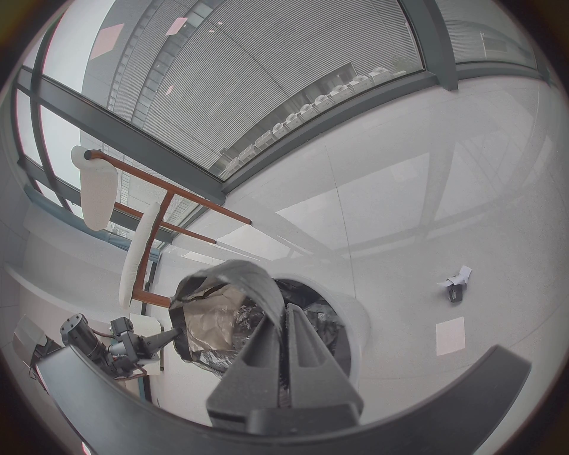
Q1. Please verify whether the lens is less than 30 cm from the spot at (279, 198).
(A) Yes
(B) No
A1. B

Q2. Identify whichever of the spot at (247, 220) and the spot at (395, 266) lies farther from the camera.
(A) the spot at (247, 220)
(B) the spot at (395, 266)
A2. A

Q3. Tell me how far into the scene the spot at (375, 141) sits, measured from the camera.
(A) 11.5 cm
(B) 43.1 cm
(C) 27.7 cm
(D) 17.9 cm
A3. B

Q4. At what distance from the camera does the spot at (250, 143) appear?
(A) 72.3 cm
(B) 312.5 cm
(C) 34.8 cm
(D) 150.3 cm
A4. A

Q5. need distance the spot at (279, 198) to the spot at (375, 141)
(A) 12.8 cm
(B) 41.8 cm
(C) 75.5 cm
(D) 23.1 cm
A5. B

Q6. Not the pixel distance, the real one: how far is the spot at (351, 196) from the spot at (247, 220)?
(A) 29.6 cm
(B) 43.2 cm
A6. B

Q7. What's the range from the camera to the spot at (245, 189)?
(A) 83.2 cm
(B) 492.6 cm
(C) 150.5 cm
(D) 272.3 cm
A7. A

Q8. How far from the camera would you say the spot at (351, 196) is?
(A) 22.8 cm
(B) 42.8 cm
A8. B

